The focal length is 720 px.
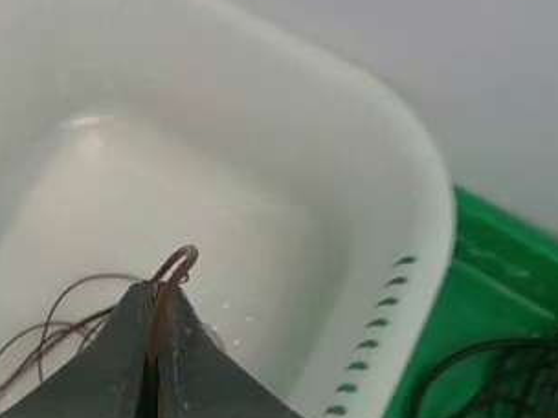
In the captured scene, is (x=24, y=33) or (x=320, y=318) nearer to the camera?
(x=24, y=33)

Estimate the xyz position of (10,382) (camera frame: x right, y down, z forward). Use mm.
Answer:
(-176, 113, 442)

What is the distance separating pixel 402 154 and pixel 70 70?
224 mm

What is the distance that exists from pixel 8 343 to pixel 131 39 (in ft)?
0.70

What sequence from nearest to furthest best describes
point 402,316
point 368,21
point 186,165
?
point 402,316 < point 368,21 < point 186,165

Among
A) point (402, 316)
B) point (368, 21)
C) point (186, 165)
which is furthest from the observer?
point (186, 165)

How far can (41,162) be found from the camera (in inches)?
19.64

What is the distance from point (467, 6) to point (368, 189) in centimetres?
11.3

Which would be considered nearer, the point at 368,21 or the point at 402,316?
the point at 402,316

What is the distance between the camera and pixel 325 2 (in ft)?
1.29

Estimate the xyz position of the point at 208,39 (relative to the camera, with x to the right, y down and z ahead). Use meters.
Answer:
(-0.045, -0.101, 0.430)

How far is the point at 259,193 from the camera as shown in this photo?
518 mm

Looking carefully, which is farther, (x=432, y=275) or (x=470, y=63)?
(x=470, y=63)

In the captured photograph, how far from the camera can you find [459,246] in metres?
0.53

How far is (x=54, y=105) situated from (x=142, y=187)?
86 millimetres

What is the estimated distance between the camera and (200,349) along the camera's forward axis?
103mm

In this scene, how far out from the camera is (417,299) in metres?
0.36

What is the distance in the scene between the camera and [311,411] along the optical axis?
0.37 m

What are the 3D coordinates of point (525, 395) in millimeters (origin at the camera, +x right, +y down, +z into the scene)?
(156, 121, 495)

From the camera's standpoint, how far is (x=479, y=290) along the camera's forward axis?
536 mm

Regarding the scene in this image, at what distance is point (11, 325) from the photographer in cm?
45.8

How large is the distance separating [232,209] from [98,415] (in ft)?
1.45

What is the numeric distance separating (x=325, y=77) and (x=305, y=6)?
4.1 cm
